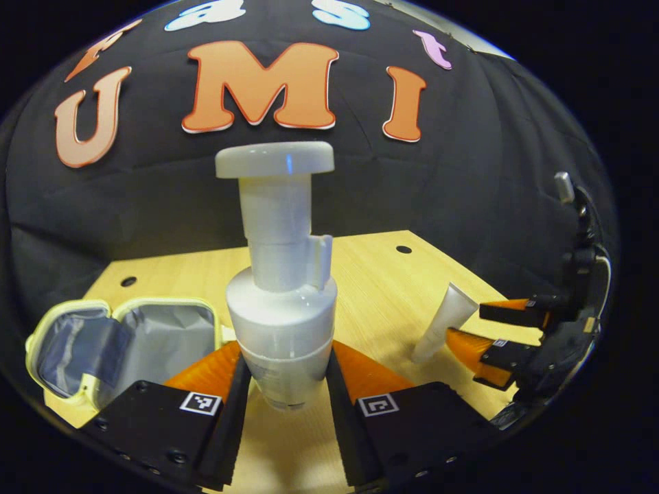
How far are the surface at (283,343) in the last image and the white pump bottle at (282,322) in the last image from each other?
1.3 cm
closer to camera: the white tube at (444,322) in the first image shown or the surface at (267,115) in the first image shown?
It's the white tube at (444,322) in the first image shown.
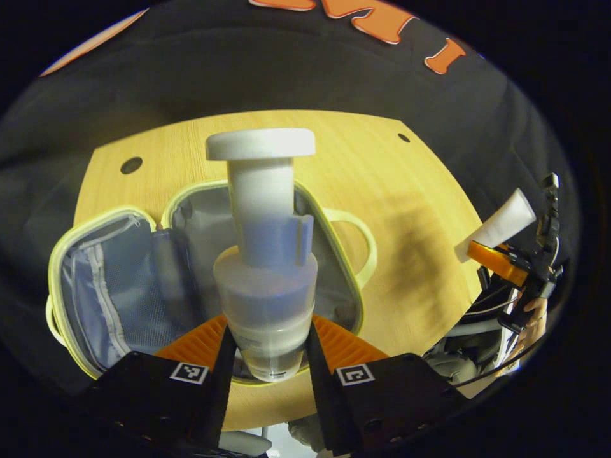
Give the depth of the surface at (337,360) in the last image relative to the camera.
Approximately 8.1 cm.
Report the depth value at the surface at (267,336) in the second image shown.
8.8 cm, roughly.
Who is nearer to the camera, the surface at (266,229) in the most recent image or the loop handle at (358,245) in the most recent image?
the surface at (266,229) in the most recent image
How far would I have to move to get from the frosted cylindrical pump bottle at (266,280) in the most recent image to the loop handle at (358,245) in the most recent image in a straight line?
My estimate is 34.6 cm.
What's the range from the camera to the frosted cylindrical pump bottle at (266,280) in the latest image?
Estimated at 7.9 cm.
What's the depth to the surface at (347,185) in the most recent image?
The depth is 47.0 cm.
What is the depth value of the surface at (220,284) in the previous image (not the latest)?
50.0 cm from the camera.
